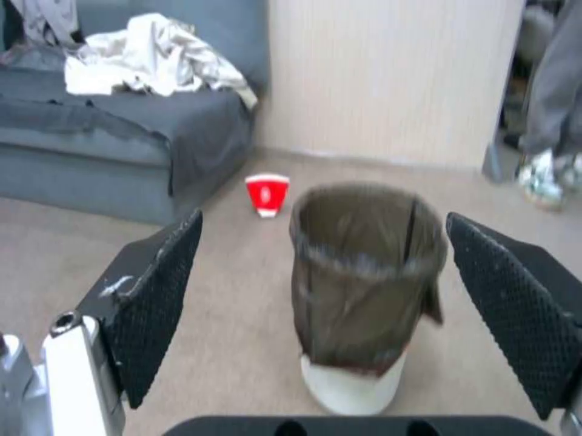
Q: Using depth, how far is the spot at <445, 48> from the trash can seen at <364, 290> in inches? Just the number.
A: 48.8
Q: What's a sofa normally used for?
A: It's for sitting or lounging on.
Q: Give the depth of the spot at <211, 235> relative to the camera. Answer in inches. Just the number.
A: 36.4
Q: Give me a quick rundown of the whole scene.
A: A trash can with a dark bag over its rim stands on a beige floor, between the two black gripper fingers. A small red and white object lies on the floor behind it. At the back there's a grey-blue sofa with crumpled pale cloth on it, a pale panel, and some clutter on the right.
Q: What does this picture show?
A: It shows a gripper's view of a room with a bag-lined bin on the floor, a small red and white item behind it and a grey-blue sofa at the back left.
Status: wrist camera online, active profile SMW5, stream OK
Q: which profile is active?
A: SMW5
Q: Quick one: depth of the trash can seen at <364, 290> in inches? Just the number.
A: 15.6
